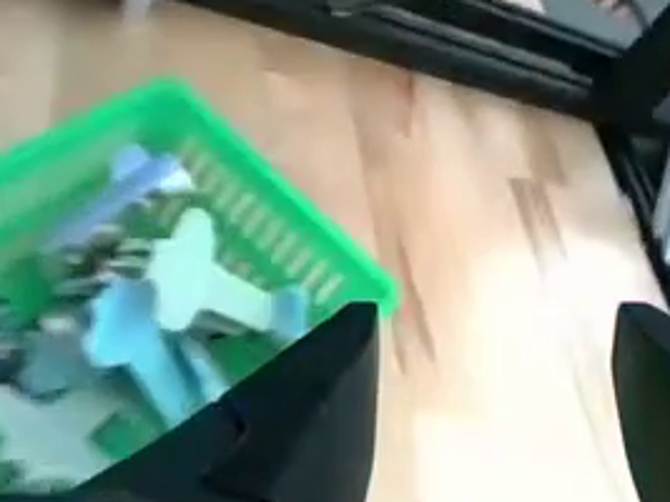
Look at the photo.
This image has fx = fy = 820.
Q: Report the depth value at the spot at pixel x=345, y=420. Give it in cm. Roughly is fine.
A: Its depth is about 8 centimetres.
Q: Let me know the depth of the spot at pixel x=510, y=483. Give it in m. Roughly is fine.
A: Approximately 0.33 metres.
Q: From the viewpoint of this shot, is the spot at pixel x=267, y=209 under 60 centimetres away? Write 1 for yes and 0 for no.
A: 1
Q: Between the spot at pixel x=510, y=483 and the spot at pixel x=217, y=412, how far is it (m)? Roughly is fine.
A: About 0.28 metres apart.
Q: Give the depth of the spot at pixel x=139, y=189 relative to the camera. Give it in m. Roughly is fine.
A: 0.28 metres, roughly.
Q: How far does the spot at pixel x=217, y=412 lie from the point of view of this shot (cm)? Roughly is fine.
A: Maybe 7 centimetres.
